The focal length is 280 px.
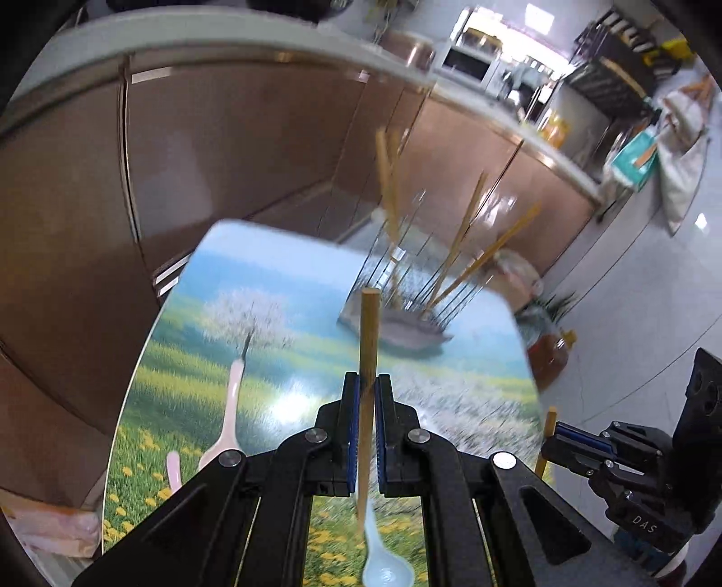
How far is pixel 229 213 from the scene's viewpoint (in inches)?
17.68

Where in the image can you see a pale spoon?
[386,571]

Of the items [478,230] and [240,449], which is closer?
[240,449]

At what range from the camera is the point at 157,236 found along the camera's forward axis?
0.319 metres

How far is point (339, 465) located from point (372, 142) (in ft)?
3.112

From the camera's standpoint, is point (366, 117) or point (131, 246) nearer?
point (131, 246)

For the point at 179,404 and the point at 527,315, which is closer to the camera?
the point at 179,404

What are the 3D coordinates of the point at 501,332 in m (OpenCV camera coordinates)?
(0.260, 0.048, 0.491)

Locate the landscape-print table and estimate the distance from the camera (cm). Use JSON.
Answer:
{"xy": [280, 280], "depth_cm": 39.3}

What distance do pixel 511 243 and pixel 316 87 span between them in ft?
3.658

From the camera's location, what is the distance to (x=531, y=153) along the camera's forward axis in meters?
0.885

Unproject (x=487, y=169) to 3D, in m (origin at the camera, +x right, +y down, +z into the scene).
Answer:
(0.532, -0.605, 1.028)

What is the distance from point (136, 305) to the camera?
335 millimetres

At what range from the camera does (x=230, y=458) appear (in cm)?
6.4

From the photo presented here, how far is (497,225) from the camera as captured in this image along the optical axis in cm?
116.7

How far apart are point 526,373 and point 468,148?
1005mm

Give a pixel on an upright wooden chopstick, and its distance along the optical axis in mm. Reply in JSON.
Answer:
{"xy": [370, 334], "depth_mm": 124}

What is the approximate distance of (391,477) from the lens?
67 millimetres

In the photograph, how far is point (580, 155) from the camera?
104.3cm

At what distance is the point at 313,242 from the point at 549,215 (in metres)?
1.106
